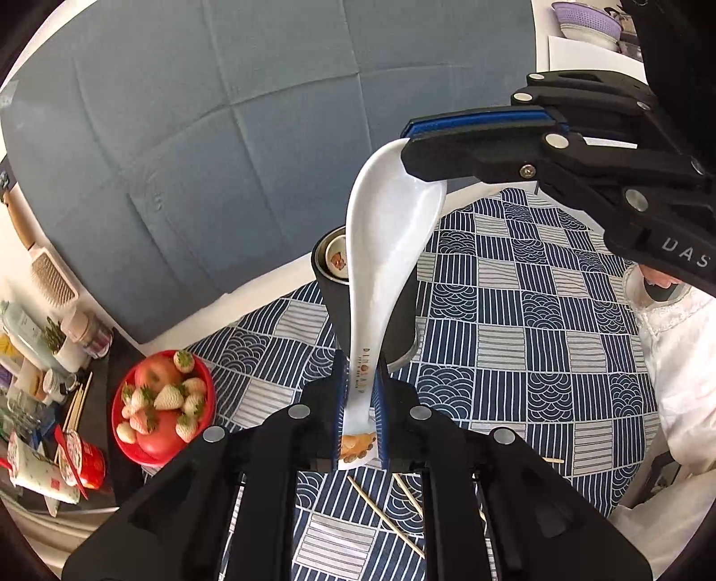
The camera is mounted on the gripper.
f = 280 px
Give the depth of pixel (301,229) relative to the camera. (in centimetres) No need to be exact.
It's about 49 cm away.
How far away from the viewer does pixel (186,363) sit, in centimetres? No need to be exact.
About 31 cm.
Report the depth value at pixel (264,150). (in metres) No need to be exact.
The depth is 0.36 m.
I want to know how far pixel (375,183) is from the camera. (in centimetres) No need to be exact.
It's 9 cm away.
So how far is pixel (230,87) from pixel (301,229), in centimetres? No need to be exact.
About 28 cm, straight-line.
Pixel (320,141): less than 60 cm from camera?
Yep.
